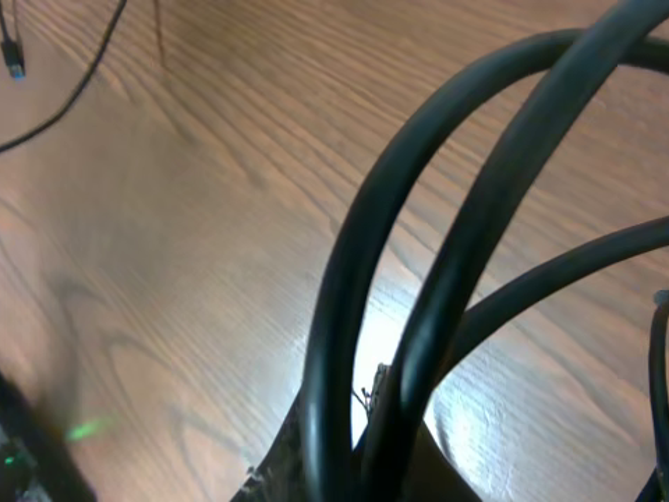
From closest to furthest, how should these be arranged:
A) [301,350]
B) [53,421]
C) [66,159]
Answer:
[301,350] → [66,159] → [53,421]

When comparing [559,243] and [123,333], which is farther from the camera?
[123,333]

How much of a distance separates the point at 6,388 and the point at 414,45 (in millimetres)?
594

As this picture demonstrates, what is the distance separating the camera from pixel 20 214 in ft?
1.691

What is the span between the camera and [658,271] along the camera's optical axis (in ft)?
0.701

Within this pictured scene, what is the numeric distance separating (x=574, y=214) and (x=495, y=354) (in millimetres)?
88

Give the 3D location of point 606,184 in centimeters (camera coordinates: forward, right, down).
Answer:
(22.3, 13.8, -3.3)

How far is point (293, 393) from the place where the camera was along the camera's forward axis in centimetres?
33.0

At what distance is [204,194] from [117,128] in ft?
0.418

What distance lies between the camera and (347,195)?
299 mm

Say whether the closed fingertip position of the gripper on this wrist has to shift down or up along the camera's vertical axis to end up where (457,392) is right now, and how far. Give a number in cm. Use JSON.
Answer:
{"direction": "down", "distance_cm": 5.0}

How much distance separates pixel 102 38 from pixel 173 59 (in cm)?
10.4

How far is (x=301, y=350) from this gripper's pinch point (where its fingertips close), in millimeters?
234

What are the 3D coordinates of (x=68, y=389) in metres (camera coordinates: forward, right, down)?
(0.482, -0.280, 0.147)

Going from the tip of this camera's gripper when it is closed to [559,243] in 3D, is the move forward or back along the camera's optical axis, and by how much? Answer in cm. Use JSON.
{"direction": "forward", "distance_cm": 14.1}

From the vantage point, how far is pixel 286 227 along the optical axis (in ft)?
1.069

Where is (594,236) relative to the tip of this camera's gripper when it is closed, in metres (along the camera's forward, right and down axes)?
(0.133, 0.131, -0.042)

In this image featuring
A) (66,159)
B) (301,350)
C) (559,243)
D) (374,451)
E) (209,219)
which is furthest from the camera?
(66,159)

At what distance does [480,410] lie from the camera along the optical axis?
0.261 meters

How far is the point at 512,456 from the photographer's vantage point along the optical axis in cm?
25.3

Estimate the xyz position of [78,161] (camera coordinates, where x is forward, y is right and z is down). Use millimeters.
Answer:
(454, -254, -90)

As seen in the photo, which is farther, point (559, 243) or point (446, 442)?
point (446, 442)

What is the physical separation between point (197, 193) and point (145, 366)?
0.169 metres

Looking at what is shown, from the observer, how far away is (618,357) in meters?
0.224

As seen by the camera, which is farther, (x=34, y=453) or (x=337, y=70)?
(x=34, y=453)

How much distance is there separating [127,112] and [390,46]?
0.847ft

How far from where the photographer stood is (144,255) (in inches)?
16.05
